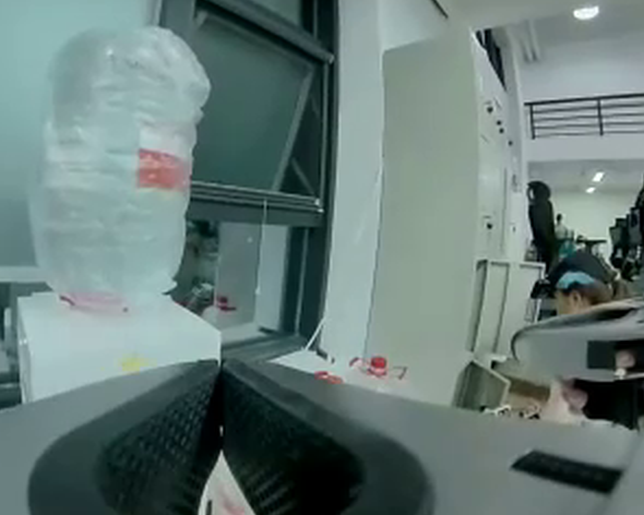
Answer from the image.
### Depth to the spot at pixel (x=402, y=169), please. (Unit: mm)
roughly 1425 millimetres

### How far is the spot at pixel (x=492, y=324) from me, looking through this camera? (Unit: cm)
roughly 154.2 centimetres

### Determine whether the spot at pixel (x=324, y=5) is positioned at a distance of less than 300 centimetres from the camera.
yes

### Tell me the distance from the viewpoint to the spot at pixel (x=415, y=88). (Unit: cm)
roughly 135.3 centimetres

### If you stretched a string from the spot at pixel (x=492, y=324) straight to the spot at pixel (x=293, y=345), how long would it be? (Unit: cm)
roughly 92.3 centimetres

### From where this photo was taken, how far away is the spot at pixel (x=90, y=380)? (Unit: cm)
roughly 36.7 centimetres

